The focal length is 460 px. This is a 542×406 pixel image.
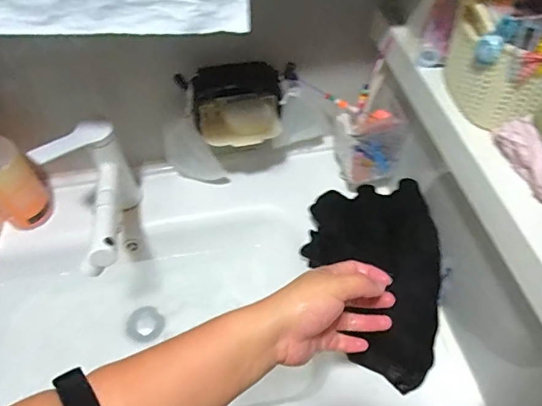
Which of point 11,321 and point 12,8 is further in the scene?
point 11,321

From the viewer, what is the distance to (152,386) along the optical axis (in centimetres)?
31.1

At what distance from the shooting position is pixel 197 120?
0.672 m

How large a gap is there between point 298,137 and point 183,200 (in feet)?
0.701

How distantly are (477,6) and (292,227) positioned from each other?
42.9cm

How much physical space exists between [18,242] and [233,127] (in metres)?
0.379

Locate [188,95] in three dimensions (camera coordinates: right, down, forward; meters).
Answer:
(-0.116, -0.150, 0.650)

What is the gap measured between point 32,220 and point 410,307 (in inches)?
22.23

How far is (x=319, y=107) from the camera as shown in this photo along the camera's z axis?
74.0cm

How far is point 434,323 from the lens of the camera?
0.559m

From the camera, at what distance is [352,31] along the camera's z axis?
2.371 ft

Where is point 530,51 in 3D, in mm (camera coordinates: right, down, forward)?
(217, -127, 385)

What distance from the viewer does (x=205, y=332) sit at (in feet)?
1.115

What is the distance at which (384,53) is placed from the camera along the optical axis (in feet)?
2.057

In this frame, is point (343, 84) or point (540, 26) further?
point (343, 84)

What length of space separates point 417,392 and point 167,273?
407mm

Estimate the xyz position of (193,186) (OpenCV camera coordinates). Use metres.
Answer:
(-0.125, -0.027, 0.752)

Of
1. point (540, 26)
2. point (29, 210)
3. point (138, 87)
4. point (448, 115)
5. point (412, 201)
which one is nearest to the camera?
point (540, 26)

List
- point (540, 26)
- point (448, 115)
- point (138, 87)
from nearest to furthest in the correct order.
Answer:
point (540, 26) → point (448, 115) → point (138, 87)

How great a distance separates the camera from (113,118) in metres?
0.852

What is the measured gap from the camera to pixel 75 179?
2.394 feet

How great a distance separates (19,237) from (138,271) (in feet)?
0.612

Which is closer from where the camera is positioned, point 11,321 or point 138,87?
point 11,321
